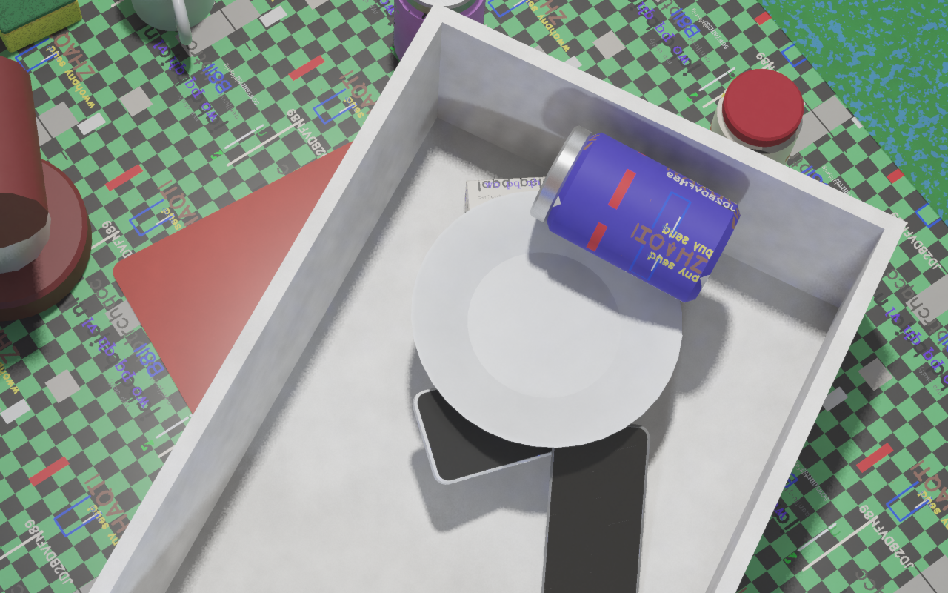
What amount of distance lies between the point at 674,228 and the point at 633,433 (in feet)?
0.540

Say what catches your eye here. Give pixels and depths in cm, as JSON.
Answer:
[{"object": "plate", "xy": [539, 330], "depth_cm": 160.4}]

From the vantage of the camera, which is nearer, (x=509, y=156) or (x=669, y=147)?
(x=669, y=147)

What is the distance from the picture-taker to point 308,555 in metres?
1.603

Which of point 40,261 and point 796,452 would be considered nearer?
point 796,452

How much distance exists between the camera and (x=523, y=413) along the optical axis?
5.154 ft

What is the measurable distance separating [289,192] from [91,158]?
0.170 meters

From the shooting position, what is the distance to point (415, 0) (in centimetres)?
164.8

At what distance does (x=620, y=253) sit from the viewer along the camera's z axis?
5.097ft

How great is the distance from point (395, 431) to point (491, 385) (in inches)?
4.17

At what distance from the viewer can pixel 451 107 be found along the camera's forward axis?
5.623 feet

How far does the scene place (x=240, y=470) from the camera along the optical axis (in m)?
1.626

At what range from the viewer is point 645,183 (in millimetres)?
1543

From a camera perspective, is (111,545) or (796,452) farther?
(111,545)

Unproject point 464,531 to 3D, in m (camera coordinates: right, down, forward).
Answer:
(-0.008, 0.185, 1.615)

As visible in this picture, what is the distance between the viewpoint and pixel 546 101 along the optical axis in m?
1.623

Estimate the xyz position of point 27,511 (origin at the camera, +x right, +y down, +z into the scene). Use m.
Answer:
(-0.351, 0.169, 1.611)

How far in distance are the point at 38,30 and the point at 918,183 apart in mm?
1129
